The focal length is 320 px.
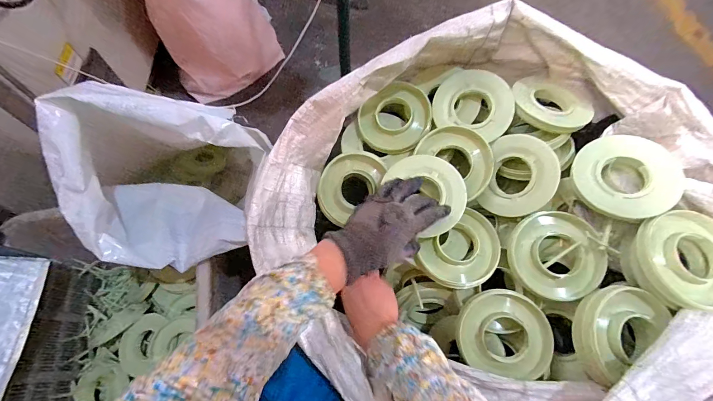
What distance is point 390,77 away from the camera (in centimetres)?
52.6

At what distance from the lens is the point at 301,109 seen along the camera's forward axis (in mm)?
486

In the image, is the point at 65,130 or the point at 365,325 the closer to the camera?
the point at 365,325

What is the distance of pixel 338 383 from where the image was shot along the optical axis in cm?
40.9

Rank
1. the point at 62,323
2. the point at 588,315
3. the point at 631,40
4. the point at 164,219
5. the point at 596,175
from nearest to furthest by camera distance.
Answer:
the point at 588,315, the point at 596,175, the point at 164,219, the point at 62,323, the point at 631,40

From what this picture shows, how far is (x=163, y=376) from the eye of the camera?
0.265 meters

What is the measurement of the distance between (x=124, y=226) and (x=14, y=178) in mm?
339

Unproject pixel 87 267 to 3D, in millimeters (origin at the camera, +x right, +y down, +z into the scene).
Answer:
(-687, 171, 805)

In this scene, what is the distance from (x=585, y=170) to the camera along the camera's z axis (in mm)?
485

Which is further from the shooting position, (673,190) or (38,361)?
(38,361)

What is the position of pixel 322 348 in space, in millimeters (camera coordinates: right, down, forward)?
(-45, 199, 425)

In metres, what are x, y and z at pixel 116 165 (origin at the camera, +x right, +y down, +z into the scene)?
(-0.688, -0.100, 0.903)

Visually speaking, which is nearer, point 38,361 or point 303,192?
point 303,192

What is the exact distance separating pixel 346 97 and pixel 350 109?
0.089 metres

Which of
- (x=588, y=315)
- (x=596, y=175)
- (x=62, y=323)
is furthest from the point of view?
(x=62, y=323)

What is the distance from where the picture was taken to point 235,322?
0.978ft

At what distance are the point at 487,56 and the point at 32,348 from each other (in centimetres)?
109.5

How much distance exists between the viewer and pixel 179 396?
260 millimetres

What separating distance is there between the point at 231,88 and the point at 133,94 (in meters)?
0.726

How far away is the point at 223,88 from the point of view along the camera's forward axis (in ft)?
3.780

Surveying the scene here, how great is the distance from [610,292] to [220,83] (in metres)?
1.230

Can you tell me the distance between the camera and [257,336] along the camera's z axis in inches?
11.66

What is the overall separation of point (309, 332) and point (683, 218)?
0.533 m
